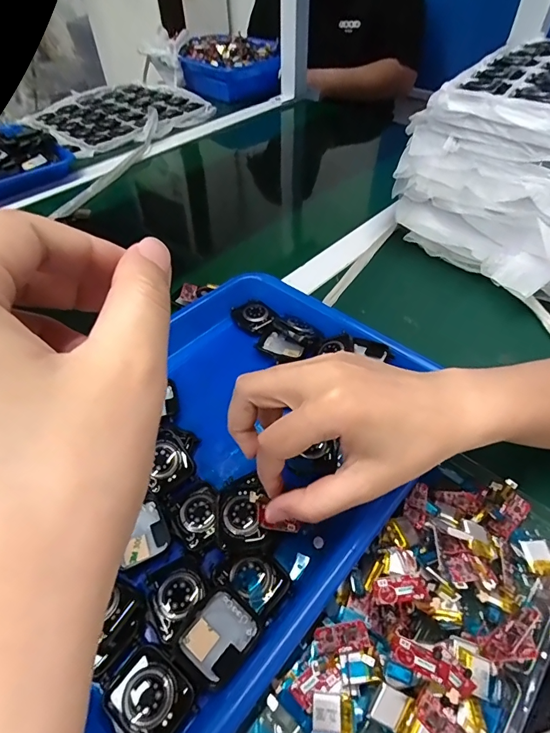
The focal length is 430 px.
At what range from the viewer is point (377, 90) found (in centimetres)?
102.4

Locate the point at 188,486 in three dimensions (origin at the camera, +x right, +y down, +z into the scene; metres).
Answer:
(-0.059, 0.083, 0.293)

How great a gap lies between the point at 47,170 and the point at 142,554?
62.1 cm

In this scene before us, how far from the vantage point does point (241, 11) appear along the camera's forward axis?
1486 mm

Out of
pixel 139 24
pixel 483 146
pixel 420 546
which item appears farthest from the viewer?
pixel 139 24

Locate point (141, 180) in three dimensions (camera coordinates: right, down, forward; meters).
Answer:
(-0.598, -0.838, 1.917)

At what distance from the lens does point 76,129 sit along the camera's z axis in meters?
0.780

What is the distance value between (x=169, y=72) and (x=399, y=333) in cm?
82.7

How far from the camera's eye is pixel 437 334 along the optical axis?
1.421 feet

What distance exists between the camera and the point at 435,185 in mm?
459

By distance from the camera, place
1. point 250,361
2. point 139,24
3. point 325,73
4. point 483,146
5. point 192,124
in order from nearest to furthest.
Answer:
point 250,361, point 483,146, point 192,124, point 325,73, point 139,24

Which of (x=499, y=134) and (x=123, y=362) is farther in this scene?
(x=499, y=134)

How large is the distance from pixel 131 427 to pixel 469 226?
0.467 metres

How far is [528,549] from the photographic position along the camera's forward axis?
0.924 ft

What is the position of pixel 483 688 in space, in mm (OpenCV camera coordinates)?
(112, 173, 229)

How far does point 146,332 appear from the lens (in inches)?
4.43

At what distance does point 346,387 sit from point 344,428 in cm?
2.0

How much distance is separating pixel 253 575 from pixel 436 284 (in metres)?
0.362

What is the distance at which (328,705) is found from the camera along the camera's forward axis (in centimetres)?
22.6

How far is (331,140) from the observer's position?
4.024 feet

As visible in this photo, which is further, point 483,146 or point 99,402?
point 483,146

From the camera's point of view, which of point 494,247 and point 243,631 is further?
point 494,247
